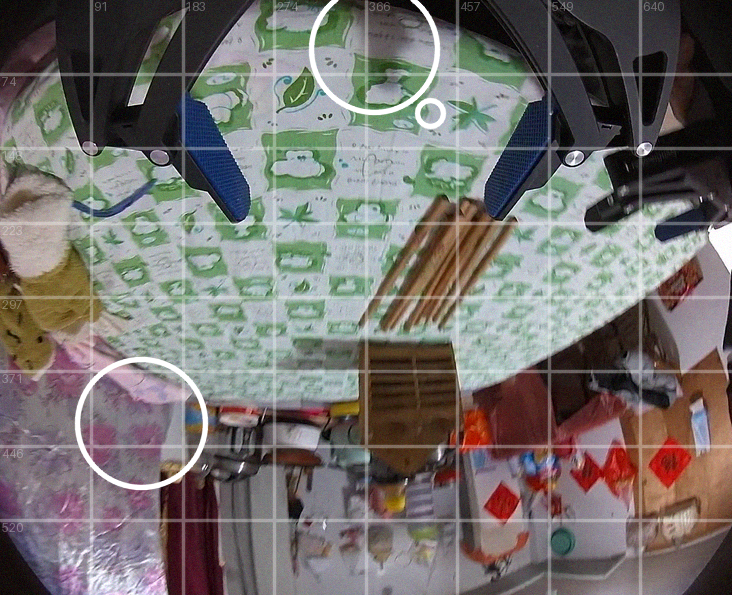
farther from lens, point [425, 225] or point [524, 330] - point [524, 330]
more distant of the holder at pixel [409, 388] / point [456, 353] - point [456, 353]
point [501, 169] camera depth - 0.09 m
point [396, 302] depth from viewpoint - 0.31 m
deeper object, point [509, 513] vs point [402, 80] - point [509, 513]
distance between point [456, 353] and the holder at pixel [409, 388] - 0.14 m
